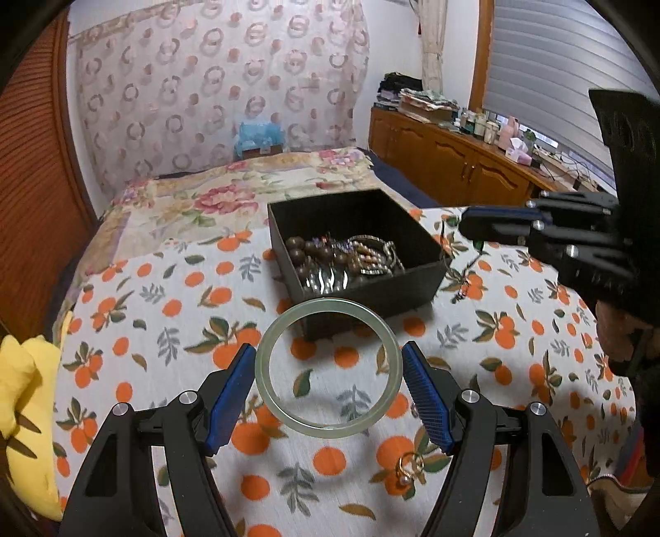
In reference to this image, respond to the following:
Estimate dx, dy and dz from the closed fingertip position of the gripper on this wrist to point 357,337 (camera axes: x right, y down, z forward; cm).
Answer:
(2.3, 1.1, 7.4)

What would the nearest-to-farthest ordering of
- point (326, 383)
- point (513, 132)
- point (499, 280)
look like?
point (326, 383)
point (499, 280)
point (513, 132)

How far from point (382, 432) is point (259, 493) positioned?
0.307 feet

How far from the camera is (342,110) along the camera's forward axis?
1.746m

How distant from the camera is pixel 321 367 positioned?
0.185 m

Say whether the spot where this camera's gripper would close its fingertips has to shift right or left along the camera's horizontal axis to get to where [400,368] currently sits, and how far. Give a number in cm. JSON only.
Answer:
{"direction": "right", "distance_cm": 3.5}

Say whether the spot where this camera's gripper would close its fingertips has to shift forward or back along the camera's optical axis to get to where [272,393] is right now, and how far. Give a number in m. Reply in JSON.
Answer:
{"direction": "back", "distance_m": 0.023}

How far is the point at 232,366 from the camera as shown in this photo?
94 millimetres

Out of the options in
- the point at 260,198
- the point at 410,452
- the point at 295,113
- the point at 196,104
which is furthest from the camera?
the point at 295,113

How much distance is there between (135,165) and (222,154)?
2.411 feet

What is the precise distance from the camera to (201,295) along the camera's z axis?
0.223 metres

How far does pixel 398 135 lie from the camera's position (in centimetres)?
168.9

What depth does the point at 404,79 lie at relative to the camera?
150.1 cm

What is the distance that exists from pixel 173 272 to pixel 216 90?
6.073 ft

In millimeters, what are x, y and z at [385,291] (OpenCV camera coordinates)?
(41, 8, 184)

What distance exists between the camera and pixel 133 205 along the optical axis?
0.856m

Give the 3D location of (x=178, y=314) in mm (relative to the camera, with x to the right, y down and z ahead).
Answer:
(-141, 31, 206)

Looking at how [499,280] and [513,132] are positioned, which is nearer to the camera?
[499,280]

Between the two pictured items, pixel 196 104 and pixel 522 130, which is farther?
pixel 196 104

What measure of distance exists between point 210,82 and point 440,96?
1664 mm

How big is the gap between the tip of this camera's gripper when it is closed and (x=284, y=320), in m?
0.028

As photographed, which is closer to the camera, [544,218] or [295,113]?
[544,218]

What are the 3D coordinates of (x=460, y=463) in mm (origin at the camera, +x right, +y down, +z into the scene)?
(34, 47, 46)

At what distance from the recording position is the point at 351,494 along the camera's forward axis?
0.119 meters

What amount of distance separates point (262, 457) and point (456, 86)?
90.55 inches

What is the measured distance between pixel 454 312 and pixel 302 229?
0.178m

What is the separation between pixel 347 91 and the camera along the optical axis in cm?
163.4
